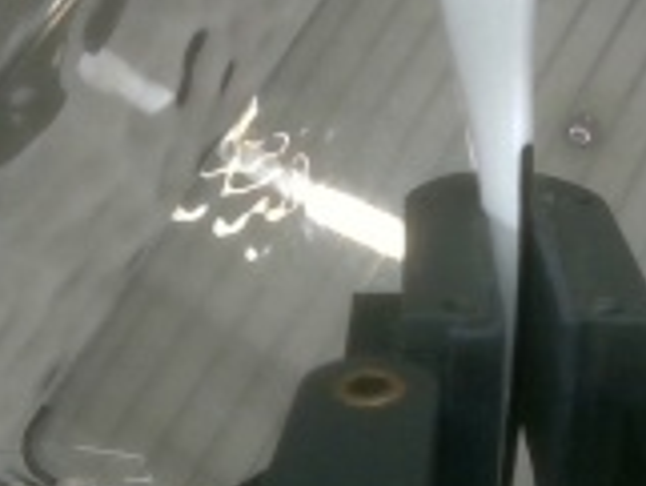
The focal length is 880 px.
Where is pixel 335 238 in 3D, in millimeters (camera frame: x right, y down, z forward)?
(3, -1, 203)

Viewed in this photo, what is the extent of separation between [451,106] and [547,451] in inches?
5.40

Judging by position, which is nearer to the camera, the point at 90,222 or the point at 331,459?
the point at 331,459

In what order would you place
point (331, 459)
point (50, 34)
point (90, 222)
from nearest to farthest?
point (331, 459)
point (50, 34)
point (90, 222)

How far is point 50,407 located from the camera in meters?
0.205

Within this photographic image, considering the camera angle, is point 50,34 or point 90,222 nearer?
point 50,34

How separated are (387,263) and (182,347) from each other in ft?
0.163

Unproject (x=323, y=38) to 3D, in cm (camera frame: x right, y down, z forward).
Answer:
(0.0, -5.1, 21.7)

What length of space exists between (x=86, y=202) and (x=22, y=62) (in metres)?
0.041

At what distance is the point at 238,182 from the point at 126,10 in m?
0.059

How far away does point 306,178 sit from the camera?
0.208 metres

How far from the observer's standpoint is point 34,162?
16.1 cm

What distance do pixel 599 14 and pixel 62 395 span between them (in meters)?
0.154

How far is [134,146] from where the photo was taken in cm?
18.5

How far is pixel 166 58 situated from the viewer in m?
0.179

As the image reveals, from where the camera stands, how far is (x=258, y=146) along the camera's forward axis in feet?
0.696

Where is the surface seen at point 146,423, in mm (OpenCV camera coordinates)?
(-38, 39, 200)

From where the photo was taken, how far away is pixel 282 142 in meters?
0.211

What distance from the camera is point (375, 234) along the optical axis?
201 mm

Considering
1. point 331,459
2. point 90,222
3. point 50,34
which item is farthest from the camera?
point 90,222

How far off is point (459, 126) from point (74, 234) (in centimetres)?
8.9

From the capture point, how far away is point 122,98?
0.173 m
